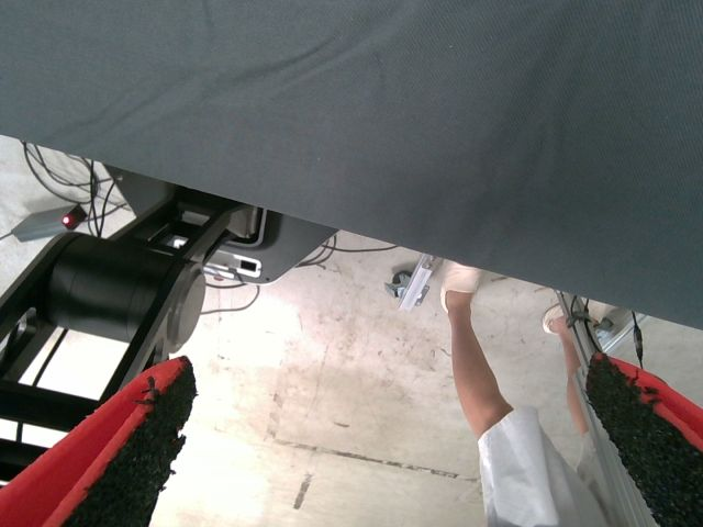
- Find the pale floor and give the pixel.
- (328,385)
